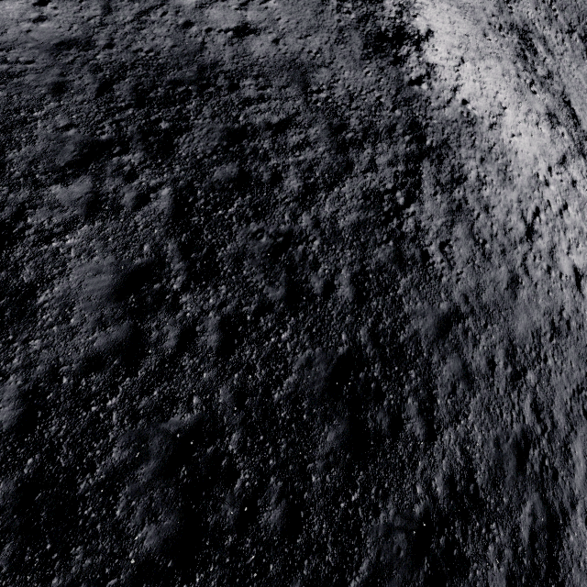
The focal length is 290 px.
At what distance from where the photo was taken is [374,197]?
1075 centimetres

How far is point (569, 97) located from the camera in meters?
27.5

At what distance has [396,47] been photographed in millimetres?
15703

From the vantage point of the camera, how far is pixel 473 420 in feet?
27.7

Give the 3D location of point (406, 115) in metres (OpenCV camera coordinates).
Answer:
(5.22, -8.22, 13.52)

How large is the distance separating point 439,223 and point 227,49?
34.6ft

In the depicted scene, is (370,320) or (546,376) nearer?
(370,320)

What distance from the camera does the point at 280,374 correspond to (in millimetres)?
7473

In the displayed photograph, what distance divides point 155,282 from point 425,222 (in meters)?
9.57

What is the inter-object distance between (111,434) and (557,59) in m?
48.3

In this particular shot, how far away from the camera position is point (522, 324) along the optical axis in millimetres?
10672

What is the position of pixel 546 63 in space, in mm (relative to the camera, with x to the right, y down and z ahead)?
(24698, -22457, 28688)

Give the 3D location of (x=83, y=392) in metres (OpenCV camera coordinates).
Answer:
(-4.50, 2.11, 6.28)

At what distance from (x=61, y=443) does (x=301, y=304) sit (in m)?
6.09

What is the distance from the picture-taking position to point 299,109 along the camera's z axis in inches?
442

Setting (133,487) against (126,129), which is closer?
(133,487)

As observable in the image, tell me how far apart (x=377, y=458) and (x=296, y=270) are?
212 inches

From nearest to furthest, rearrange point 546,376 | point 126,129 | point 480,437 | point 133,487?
point 133,487 → point 480,437 → point 126,129 → point 546,376

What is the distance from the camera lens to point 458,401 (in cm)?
853

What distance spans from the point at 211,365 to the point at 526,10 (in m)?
50.5

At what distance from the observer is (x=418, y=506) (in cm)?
711

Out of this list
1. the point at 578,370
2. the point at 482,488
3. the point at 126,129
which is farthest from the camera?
the point at 578,370

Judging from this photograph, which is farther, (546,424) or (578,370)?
(578,370)
